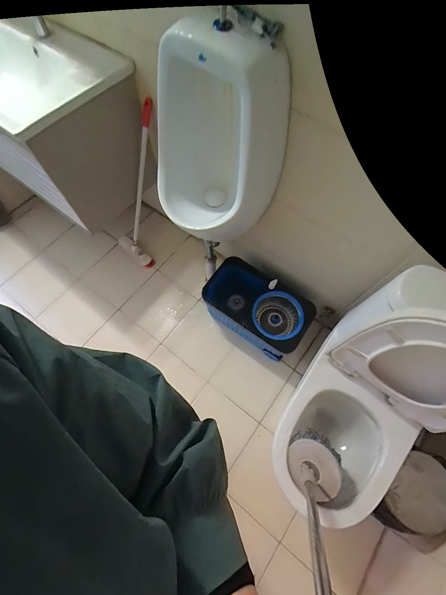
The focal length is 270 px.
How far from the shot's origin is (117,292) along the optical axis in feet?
4.808

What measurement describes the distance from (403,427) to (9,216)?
6.649 feet

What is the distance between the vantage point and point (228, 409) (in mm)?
1236

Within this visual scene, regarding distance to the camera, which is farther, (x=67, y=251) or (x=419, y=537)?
(x=67, y=251)

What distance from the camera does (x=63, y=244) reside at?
4.902 feet

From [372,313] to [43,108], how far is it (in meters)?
1.182

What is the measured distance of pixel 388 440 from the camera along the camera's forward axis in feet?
2.754

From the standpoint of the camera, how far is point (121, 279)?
4.828 feet

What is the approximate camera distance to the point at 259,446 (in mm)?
1168

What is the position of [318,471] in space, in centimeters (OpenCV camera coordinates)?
(27.1, 49.7, 76.5)

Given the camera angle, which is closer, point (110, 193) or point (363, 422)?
point (363, 422)

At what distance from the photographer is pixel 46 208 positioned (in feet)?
4.813

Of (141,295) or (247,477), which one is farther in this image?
(141,295)

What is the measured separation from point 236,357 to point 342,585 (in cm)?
90.5

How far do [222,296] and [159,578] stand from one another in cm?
114.9

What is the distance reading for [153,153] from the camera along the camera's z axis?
108.2 centimetres

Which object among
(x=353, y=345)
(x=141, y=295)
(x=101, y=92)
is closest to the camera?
(x=353, y=345)

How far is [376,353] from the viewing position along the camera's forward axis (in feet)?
2.368

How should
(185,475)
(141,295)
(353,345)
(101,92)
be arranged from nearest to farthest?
(185,475), (353,345), (101,92), (141,295)

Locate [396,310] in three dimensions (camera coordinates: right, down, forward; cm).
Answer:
(41.0, 3.1, 63.4)

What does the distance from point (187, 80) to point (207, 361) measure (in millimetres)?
1069

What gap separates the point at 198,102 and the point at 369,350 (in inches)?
34.67

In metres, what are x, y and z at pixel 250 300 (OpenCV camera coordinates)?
(0.136, 0.017, 1.332)
